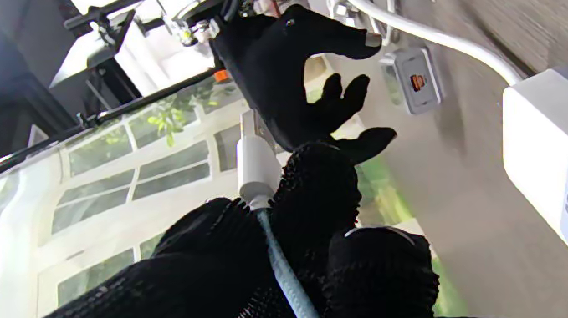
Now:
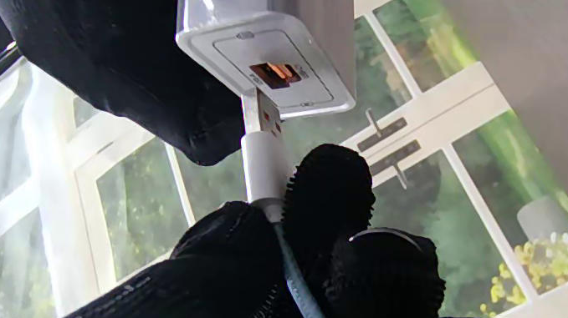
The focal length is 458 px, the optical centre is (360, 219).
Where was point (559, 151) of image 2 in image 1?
[470, 293]
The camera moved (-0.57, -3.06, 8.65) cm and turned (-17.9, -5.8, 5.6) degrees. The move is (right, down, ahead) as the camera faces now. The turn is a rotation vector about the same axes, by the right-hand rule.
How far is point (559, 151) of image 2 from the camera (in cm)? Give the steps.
Same point in image 1: (470, 293)
Lens distortion: small
Without the rotation = (470, 293) rotated by (17.9, 5.8, -5.6) degrees = (521, 135)
Shift in x = 521 - 559 = -38 px
Pixels from centre = 521 - 360 = 161 px
Depth = (focal length * move right - pixels from centre * move ahead) / shift = (458 * (-0.57) - 161 * 8.65) / (-38) = (-261.06 - 1392.65) / (-38) = -1653.71 / (-38) = 43.5 cm
